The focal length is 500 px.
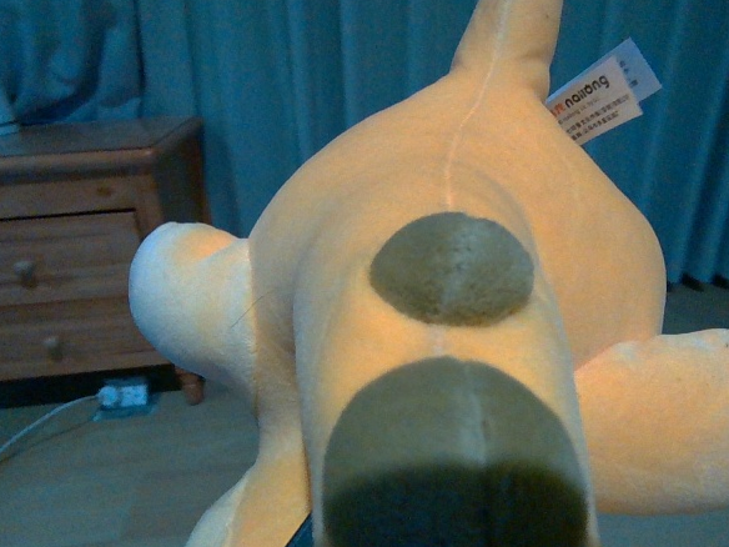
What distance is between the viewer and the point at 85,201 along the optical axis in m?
0.788

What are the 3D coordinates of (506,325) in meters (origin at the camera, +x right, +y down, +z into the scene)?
(0.019, 0.007, 0.065)

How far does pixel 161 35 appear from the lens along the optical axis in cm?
99.0

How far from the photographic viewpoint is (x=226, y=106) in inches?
40.69

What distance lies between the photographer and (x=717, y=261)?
1204mm

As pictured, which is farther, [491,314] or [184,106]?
[184,106]

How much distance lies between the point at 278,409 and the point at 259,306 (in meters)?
0.026

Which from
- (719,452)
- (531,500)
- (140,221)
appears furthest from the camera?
(140,221)

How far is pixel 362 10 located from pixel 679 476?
1005 millimetres

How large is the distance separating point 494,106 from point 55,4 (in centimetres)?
109.4

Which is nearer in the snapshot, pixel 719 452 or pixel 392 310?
pixel 392 310

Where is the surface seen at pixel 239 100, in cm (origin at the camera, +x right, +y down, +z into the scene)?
(-25.8, -35.6, 103.5)

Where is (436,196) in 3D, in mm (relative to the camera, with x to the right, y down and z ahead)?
(12, -13, 86)

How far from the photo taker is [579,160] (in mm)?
138

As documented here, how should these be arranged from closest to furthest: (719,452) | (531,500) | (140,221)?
(531,500) → (719,452) → (140,221)

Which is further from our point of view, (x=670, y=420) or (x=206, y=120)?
(x=206, y=120)

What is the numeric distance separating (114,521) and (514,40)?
2.813 feet

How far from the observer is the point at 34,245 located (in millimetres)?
809

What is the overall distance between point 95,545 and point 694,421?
85.1 centimetres

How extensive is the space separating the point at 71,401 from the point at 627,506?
1113mm

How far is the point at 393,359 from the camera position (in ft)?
0.202

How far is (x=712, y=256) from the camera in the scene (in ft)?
3.838

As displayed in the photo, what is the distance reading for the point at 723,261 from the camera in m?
1.197
